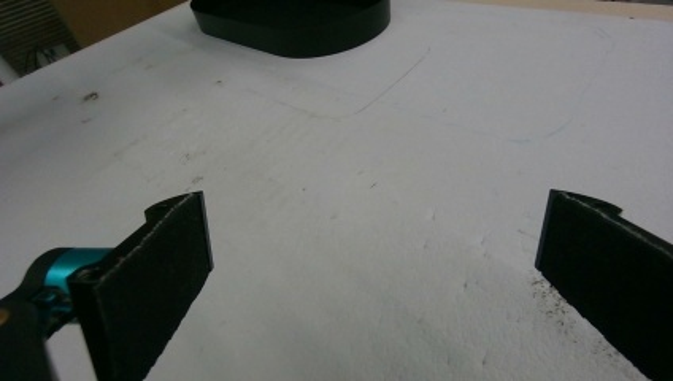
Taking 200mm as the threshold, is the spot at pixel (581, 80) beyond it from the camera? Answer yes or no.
yes
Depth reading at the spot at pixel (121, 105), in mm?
351mm
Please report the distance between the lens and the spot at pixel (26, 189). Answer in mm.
276mm
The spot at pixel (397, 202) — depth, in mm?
198mm
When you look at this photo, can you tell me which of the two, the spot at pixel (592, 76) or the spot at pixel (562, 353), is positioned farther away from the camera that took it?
the spot at pixel (592, 76)
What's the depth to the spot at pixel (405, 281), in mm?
163mm
